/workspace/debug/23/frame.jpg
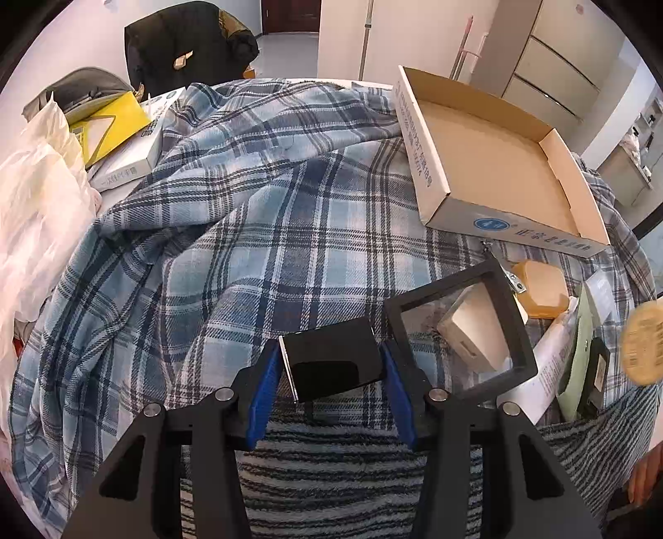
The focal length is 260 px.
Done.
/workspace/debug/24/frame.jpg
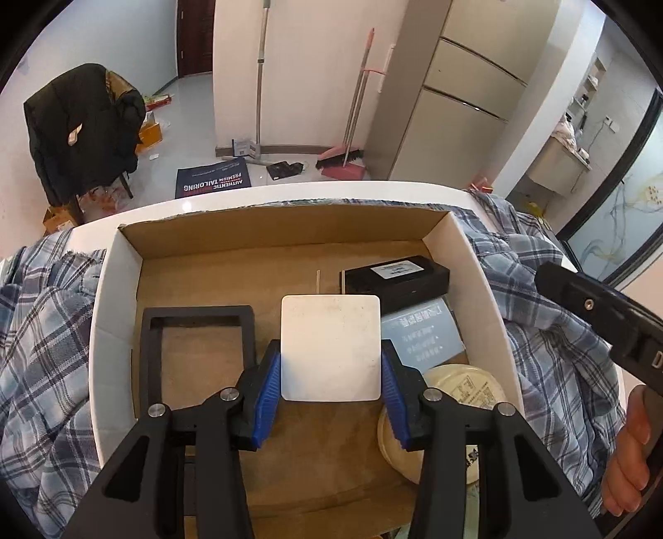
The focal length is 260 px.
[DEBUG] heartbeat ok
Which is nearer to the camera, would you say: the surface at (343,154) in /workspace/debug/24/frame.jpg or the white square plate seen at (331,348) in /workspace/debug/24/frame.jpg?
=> It looks like the white square plate seen at (331,348) in /workspace/debug/24/frame.jpg is nearer.
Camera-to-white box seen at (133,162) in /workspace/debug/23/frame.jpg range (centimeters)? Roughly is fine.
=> Looks like 16 cm.
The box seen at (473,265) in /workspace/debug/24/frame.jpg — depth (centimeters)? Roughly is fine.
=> That's 16 cm.
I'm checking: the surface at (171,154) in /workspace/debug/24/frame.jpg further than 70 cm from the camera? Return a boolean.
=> true
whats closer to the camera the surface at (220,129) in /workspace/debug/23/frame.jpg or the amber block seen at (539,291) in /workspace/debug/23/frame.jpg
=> The closer one is the amber block seen at (539,291) in /workspace/debug/23/frame.jpg.
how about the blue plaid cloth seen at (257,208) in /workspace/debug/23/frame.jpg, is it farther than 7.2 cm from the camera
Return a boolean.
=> true
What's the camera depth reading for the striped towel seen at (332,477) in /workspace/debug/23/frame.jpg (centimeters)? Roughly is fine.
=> That's 9 cm.
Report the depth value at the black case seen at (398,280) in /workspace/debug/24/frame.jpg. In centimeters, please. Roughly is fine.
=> Looks like 15 cm.
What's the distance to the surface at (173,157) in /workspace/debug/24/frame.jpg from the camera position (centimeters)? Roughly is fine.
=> Approximately 132 cm.
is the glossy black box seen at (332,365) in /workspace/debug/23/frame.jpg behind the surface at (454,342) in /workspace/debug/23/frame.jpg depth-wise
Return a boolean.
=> false
